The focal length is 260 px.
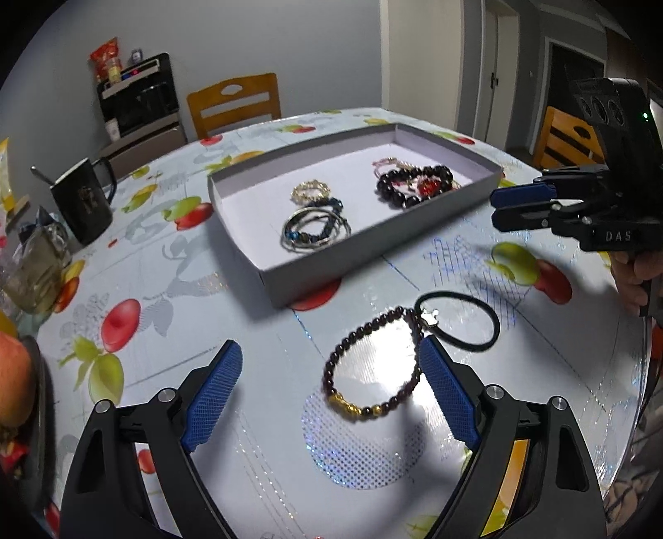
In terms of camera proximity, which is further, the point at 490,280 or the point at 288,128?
the point at 288,128

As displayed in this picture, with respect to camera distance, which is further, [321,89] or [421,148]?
[321,89]

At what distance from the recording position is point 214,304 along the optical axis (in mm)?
170

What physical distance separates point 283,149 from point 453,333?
0.270 metres

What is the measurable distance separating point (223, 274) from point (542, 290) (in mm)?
262

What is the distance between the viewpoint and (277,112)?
1.004 m

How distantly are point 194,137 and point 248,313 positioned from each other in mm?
1339

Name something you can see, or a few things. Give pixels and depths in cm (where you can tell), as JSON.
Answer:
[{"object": "black bead bracelet", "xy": [398, 195]}, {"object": "black hair tie", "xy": [460, 324]}, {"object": "black mug", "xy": [83, 203]}, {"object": "grey tray", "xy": [355, 263], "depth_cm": 17.8}, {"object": "glass jar", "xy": [33, 270]}, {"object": "gold ring bracelet", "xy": [311, 191]}]

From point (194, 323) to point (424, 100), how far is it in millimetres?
2290

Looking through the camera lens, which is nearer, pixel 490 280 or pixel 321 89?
pixel 490 280

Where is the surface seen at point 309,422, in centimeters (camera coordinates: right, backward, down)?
(-1.2, -11.5, 7.6)

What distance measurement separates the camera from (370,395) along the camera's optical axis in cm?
12.3

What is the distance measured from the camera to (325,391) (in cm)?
12.6

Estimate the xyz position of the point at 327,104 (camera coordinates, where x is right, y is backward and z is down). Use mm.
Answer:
(-27, -1311, -1036)

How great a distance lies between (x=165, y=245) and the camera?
8.84 inches

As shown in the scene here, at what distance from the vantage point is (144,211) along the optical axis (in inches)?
11.31

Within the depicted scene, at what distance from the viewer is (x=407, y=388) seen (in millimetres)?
122

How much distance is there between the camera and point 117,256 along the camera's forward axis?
0.222m
